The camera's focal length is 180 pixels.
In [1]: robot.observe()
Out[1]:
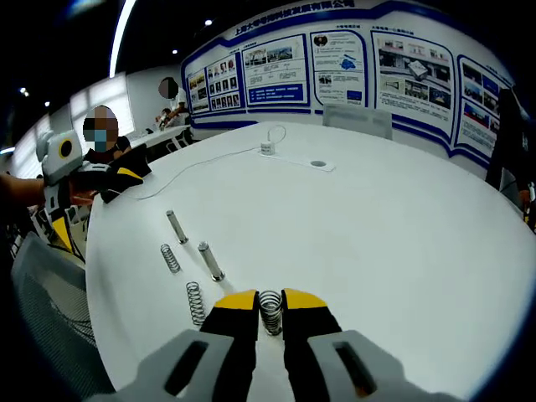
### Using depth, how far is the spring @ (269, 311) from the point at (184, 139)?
260.4 centimeters.

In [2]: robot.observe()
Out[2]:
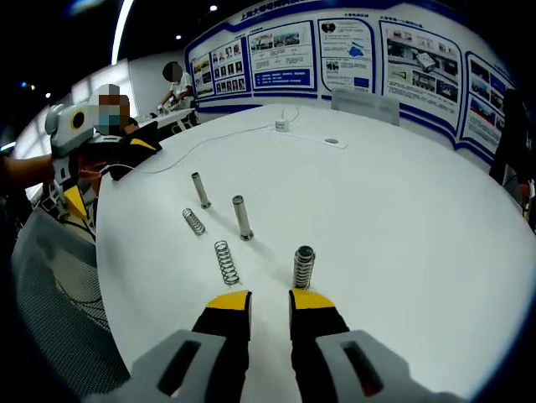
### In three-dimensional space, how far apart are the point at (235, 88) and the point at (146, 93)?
235.2 centimeters.

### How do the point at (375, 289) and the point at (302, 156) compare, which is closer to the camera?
The point at (375, 289).

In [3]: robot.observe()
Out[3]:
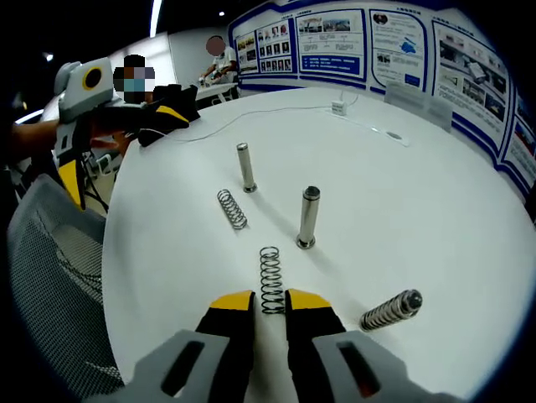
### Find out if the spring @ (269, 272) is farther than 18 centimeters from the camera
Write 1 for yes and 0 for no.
0

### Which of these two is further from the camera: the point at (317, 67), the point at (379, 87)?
The point at (317, 67).

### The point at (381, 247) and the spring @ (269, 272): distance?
10.4 centimeters.

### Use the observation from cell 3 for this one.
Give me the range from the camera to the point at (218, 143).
32.8 centimeters.

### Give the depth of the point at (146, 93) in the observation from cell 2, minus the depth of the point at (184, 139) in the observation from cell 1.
58.9 centimeters.

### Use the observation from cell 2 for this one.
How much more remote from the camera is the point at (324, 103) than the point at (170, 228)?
169.1 centimeters.

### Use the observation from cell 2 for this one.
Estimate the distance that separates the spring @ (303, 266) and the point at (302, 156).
30.6 centimeters.

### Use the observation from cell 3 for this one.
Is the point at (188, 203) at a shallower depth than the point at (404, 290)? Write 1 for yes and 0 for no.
0

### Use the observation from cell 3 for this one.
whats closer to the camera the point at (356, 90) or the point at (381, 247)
The point at (381, 247).

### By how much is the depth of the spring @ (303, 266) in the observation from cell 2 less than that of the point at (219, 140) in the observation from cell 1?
66.7 centimeters.

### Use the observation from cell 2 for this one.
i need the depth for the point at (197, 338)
5.1 centimeters.

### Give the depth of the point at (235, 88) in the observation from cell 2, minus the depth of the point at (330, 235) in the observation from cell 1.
247.2 centimeters.

